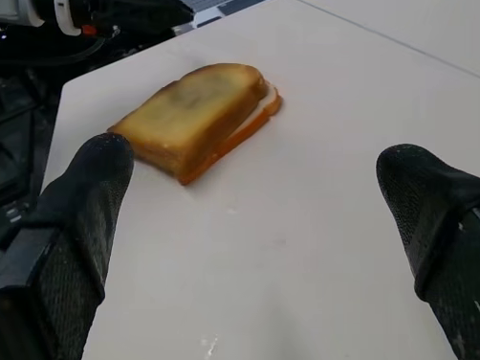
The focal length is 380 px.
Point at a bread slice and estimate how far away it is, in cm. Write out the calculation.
Pixel: (203, 115)
Edges: (144, 160), (258, 71)
Size in pixels = √((258 − 144)² + (160 − 71)²) = 145 px
True size ≈ 14.1 cm
Depth = focal length × true size ÷ size in pixels = 380 × 14.1 ÷ 145 = 37.0 cm
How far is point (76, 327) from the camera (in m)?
0.069
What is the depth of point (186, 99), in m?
0.382
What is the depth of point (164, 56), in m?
0.561
